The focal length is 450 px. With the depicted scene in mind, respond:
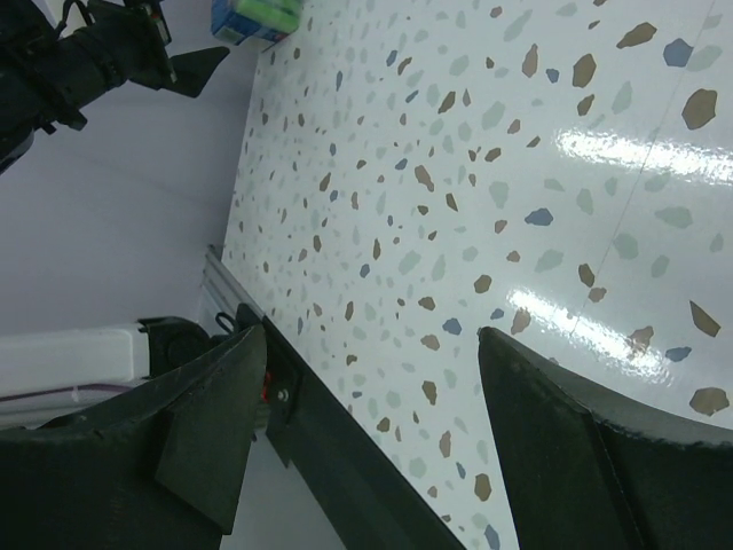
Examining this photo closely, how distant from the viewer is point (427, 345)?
1.174 ft

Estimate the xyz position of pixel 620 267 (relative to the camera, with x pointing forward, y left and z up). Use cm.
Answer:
(24.3, -13.3, 0.8)

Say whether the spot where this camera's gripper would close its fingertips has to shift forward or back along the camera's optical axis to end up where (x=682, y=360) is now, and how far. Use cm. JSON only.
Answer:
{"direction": "forward", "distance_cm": 6.9}

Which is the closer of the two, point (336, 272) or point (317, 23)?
point (336, 272)

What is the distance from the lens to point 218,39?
25.69 inches

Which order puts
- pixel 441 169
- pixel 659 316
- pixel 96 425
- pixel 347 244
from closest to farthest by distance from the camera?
pixel 96 425 < pixel 659 316 < pixel 441 169 < pixel 347 244

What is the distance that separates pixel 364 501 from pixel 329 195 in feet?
1.002

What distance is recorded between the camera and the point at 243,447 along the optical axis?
0.401 ft

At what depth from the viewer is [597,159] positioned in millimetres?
255

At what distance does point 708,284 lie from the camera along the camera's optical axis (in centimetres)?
21.0

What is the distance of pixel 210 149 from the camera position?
710mm

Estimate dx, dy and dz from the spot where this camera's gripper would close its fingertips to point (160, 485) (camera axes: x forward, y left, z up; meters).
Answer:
(-0.073, 0.035, -0.017)

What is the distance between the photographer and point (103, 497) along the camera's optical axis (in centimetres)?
6.1

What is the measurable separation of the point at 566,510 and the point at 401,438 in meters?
0.311

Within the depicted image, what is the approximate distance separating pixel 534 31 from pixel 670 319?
0.651 feet

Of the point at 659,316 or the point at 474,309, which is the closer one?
the point at 659,316

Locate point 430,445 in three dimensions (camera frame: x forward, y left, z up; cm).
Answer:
(35.1, -4.3, -12.7)

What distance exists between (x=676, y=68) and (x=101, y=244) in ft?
2.401

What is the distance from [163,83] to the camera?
49.7 centimetres

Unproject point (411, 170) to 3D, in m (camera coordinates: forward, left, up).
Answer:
(0.381, -0.030, 0.094)

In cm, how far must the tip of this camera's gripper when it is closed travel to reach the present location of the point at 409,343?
23.0

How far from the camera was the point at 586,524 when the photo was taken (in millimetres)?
73

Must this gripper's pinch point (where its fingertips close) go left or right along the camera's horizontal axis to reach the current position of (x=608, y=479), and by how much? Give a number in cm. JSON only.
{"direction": "right", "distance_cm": 3.6}

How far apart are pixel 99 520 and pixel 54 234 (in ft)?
2.383

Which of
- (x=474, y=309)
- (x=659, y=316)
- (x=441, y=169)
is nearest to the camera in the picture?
(x=659, y=316)

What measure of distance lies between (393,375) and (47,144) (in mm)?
567

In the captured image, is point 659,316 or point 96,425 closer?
point 96,425
